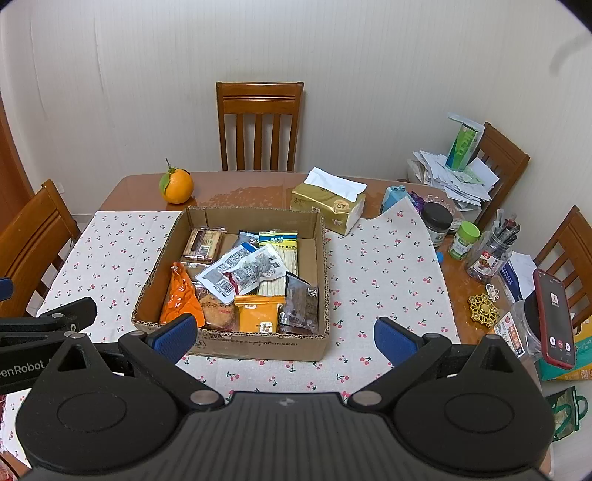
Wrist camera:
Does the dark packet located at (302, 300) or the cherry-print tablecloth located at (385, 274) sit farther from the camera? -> Probably the cherry-print tablecloth.
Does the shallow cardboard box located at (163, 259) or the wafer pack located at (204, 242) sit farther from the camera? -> Probably the wafer pack.
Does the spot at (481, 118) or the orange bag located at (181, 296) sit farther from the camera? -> Probably the spot at (481, 118).
